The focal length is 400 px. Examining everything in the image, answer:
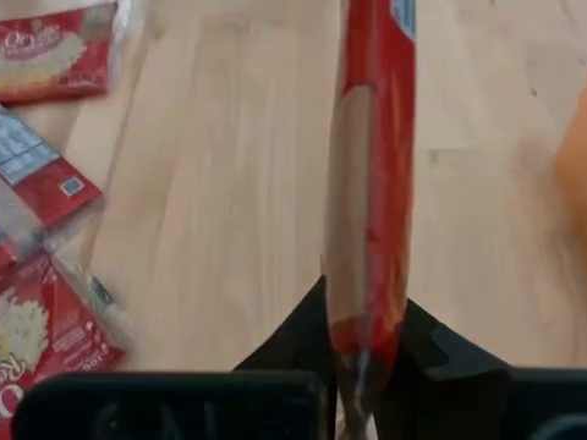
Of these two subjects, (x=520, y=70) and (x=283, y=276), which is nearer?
(x=283, y=276)

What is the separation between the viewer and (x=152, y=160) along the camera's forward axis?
303 millimetres

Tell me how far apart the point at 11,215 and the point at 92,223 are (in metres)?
0.05

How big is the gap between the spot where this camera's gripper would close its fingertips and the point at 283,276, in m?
0.14

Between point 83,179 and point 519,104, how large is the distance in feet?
1.07

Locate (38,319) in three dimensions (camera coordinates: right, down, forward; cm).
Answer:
(-15.4, 6.0, 24.0)

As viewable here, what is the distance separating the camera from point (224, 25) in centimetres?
36.8

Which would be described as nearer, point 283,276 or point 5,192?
point 283,276

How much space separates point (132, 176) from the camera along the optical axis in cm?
29.8

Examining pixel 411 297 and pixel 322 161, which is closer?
pixel 411 297

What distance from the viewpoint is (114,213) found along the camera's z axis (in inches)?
11.21

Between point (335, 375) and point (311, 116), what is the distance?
0.26m

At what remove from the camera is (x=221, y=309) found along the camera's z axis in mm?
242

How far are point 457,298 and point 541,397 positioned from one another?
0.690 feet

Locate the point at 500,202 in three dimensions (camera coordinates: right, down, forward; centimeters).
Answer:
(13.5, -1.2, 25.3)

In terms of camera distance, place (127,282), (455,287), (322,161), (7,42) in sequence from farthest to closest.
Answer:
(7,42) → (322,161) → (127,282) → (455,287)

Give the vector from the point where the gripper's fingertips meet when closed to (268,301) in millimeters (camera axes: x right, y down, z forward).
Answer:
(-29, 30, 132)

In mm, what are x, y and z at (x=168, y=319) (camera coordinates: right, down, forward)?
(-77, 61, 243)

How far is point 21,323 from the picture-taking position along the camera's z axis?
0.24 metres

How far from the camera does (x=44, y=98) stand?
13.43 inches

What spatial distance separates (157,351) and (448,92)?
0.28 m

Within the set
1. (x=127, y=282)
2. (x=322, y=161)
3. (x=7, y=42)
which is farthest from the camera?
(x=7, y=42)

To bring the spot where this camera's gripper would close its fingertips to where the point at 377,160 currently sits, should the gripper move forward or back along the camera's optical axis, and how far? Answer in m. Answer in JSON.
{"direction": "back", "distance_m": 0.043}

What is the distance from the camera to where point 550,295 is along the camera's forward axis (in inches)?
8.74

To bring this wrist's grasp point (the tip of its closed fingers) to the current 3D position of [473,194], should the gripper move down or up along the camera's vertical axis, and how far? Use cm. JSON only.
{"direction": "up", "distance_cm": 3.6}

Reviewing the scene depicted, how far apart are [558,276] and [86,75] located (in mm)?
384

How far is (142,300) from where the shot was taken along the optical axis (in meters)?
0.25
